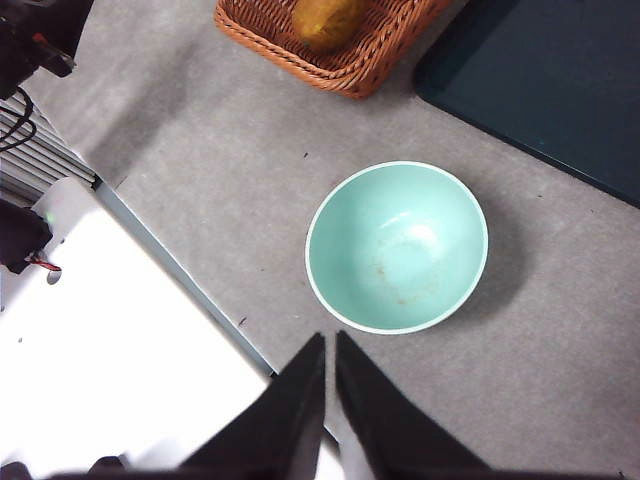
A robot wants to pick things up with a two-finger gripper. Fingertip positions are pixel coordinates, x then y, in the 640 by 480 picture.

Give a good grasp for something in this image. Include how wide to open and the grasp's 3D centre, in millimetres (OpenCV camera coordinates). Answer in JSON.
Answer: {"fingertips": [[314, 304], [372, 269]], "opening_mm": 50, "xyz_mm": [11, 36, 328]}

